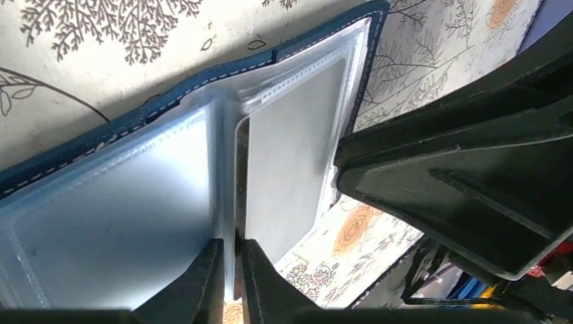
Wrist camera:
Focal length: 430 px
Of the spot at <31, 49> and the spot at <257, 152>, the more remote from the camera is the spot at <257, 152>.
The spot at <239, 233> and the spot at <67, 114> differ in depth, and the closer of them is the spot at <67, 114>.
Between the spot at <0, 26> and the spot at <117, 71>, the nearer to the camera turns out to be the spot at <0, 26>.
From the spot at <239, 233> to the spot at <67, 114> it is 8 centimetres.
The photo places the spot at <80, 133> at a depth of 10 centimetres.
